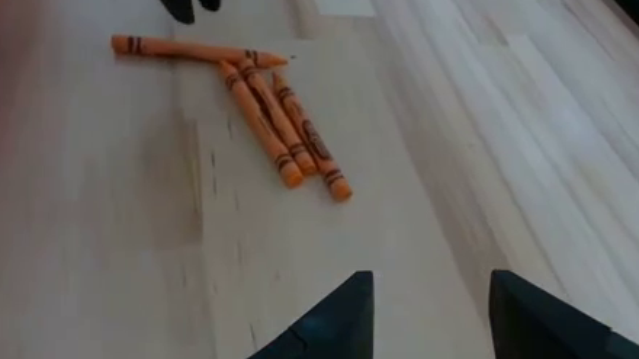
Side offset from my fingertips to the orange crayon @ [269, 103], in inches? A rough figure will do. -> 3 in to the left
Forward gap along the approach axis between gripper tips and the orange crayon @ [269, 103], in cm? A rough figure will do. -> approximately 16 cm
